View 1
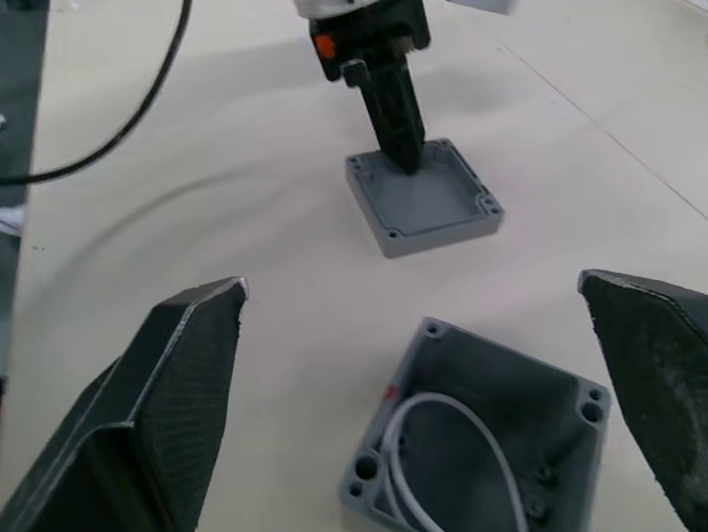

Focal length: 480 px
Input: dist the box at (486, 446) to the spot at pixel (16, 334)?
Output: 21.9 cm
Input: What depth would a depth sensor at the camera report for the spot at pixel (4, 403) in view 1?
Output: 20.6 cm
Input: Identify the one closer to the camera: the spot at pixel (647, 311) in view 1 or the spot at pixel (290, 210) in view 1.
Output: the spot at pixel (647, 311) in view 1
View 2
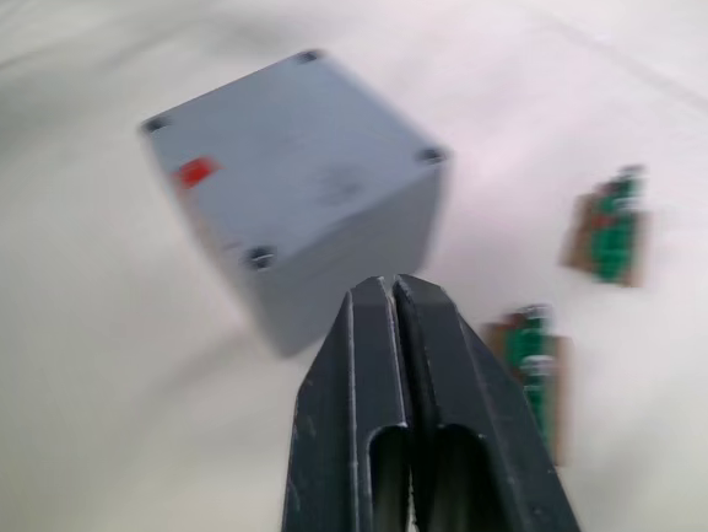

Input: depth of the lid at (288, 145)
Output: 14.0 cm
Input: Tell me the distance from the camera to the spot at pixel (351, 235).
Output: 13.2 cm
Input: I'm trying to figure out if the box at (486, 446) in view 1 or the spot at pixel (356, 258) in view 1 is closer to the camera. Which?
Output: the box at (486, 446) in view 1
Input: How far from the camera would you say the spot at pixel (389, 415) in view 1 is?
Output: 17.4 cm
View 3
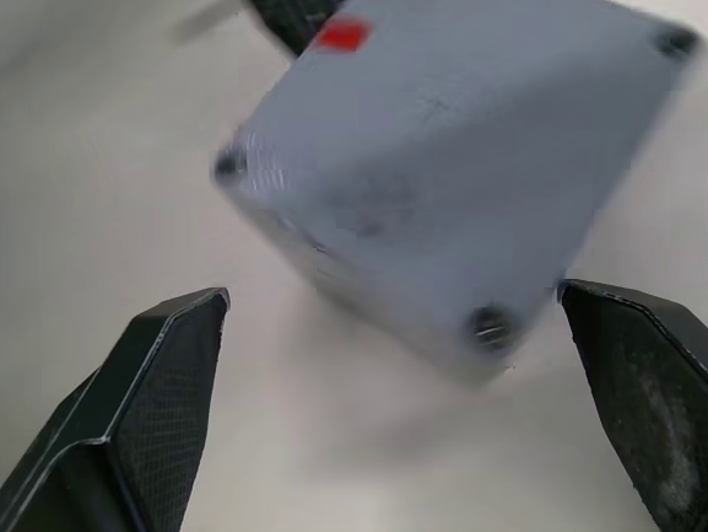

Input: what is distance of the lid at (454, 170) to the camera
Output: 10.0 cm
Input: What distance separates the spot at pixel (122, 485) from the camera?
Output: 6.0 cm
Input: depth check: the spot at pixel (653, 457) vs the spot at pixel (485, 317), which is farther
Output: the spot at pixel (485, 317)
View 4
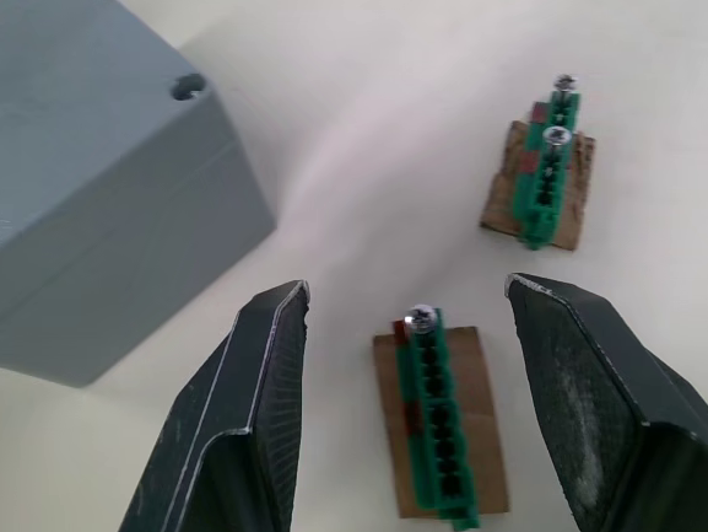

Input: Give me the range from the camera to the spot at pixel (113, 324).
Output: 11.9 cm
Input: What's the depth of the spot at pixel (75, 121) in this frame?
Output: 9.7 cm
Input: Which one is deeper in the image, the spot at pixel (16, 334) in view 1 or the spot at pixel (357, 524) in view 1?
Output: the spot at pixel (16, 334) in view 1
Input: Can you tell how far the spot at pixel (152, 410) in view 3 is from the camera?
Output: 6.6 cm
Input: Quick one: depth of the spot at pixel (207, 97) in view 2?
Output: 15.4 cm
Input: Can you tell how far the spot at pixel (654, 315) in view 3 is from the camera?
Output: 7.2 cm
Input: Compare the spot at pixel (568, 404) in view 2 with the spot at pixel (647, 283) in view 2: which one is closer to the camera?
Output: the spot at pixel (568, 404) in view 2
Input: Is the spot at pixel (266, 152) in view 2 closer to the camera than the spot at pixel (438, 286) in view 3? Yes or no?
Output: no
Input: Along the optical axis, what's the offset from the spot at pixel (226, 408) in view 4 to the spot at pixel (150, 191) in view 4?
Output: 3.9 cm
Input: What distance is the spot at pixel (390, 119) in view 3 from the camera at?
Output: 10.5 cm
